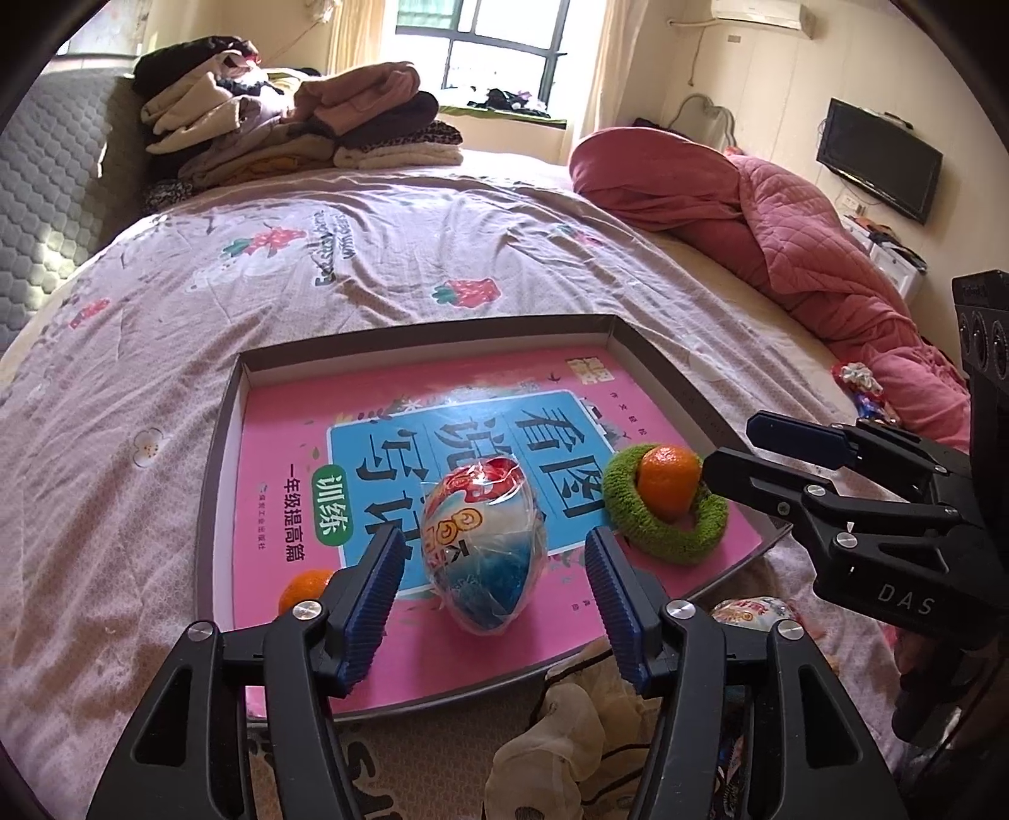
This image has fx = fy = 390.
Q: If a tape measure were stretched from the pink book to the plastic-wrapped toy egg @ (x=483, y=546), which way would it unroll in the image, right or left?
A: right
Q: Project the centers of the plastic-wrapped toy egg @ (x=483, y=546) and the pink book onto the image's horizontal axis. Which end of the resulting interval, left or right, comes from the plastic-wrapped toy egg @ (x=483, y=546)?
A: right
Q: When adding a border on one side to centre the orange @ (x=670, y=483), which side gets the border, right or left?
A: right
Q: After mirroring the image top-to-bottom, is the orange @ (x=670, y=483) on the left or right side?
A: right
